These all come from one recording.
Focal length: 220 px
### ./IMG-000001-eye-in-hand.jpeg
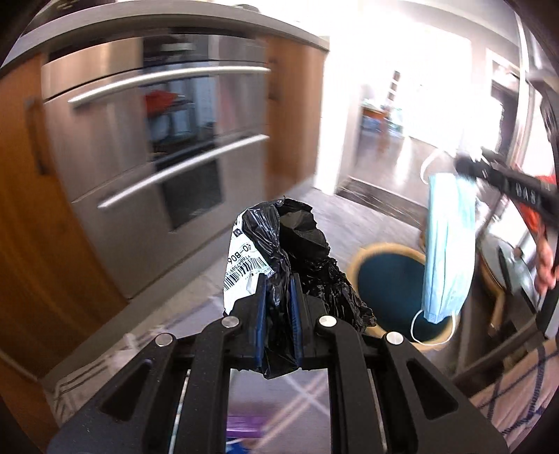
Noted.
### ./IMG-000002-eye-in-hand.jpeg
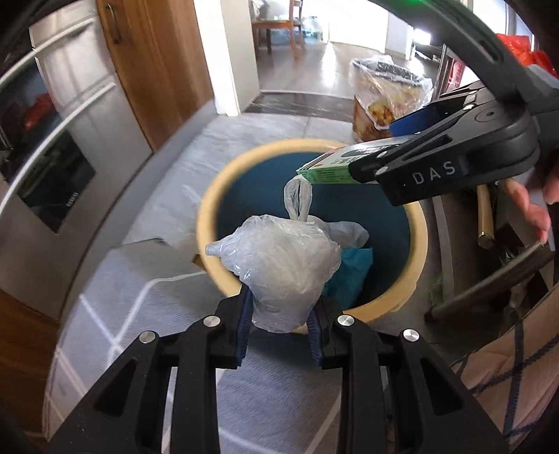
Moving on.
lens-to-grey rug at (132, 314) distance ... 20cm
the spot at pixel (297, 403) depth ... 15cm
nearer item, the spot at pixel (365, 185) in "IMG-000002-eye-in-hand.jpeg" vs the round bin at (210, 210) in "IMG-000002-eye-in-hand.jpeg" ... The round bin at (210, 210) in "IMG-000002-eye-in-hand.jpeg"
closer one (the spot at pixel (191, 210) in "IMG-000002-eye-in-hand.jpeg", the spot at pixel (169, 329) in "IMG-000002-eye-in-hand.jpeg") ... The spot at pixel (169, 329) in "IMG-000002-eye-in-hand.jpeg"
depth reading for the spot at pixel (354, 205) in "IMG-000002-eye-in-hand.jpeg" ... 33cm
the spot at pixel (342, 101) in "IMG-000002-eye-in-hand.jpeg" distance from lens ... 89cm
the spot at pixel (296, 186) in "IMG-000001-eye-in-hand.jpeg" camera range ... 98cm
